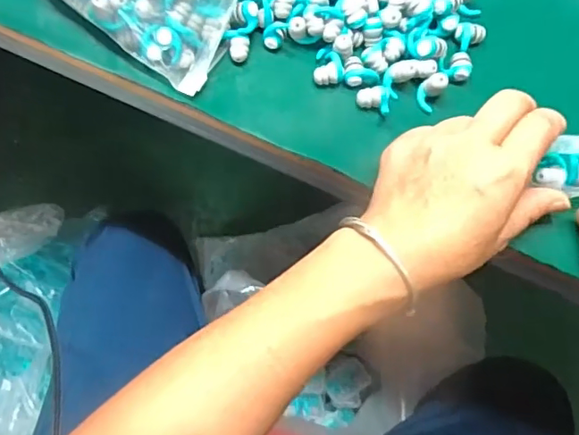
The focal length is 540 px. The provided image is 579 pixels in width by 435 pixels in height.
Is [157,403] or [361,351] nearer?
[157,403]

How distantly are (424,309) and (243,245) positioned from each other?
408mm

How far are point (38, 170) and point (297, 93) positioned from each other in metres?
0.87

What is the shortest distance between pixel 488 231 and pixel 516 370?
1.193 ft

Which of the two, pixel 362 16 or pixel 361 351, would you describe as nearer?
pixel 362 16

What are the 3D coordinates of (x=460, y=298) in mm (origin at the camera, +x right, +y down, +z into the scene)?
(182, 88, 636)

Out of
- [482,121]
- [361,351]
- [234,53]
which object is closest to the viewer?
[482,121]

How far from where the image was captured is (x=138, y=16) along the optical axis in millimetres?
321

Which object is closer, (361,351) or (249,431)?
(249,431)

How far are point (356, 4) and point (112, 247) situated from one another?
0.34 meters

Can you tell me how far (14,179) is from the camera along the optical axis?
40.36 inches

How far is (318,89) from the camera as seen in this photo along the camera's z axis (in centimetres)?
36.1

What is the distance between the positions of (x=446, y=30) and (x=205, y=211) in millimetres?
726

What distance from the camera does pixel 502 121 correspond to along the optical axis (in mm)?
312

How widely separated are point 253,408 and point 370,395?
44.6 centimetres

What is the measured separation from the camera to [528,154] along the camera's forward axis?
0.30 meters

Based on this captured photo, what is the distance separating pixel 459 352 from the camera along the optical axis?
0.63m

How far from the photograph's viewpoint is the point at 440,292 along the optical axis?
641 millimetres

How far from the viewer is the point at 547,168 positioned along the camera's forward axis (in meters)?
0.34

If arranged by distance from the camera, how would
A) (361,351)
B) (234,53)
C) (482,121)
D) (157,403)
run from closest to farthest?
(157,403)
(482,121)
(234,53)
(361,351)

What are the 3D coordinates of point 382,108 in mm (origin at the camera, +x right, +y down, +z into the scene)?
(57, -71, 355)

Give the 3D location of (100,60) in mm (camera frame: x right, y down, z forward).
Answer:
(-129, -107, 343)

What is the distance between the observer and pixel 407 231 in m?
0.30
